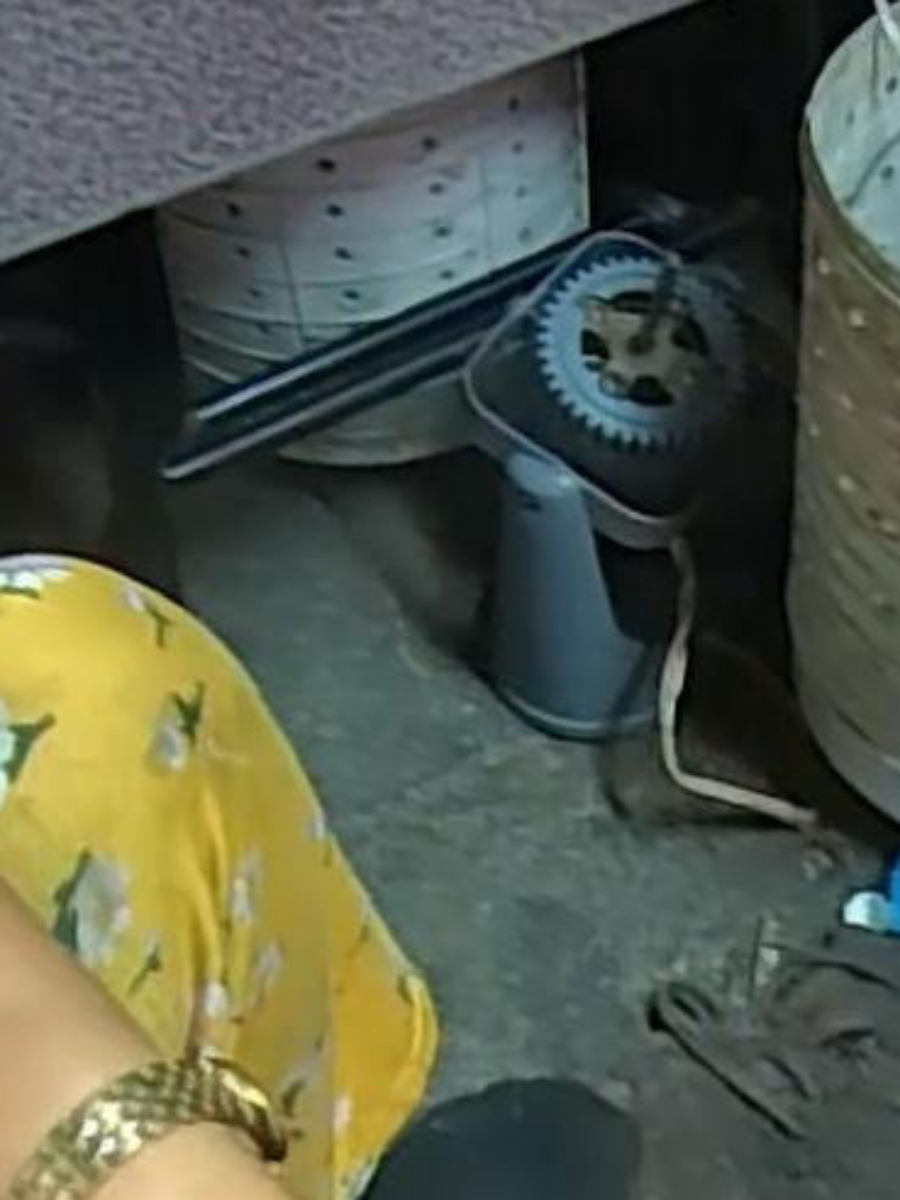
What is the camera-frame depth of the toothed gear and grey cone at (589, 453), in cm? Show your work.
Opposite edges: (660, 242), (510, 708)
Real size across the line of sight ≈ 26.3 cm
Apparent size = √((660 - 510)² + (708 - 242)²) = 490 px
Focal length ≈ 1780 px
Distance = focal length · real size / apparent size = 1780 · 26.3 / 490 = 95.5 cm
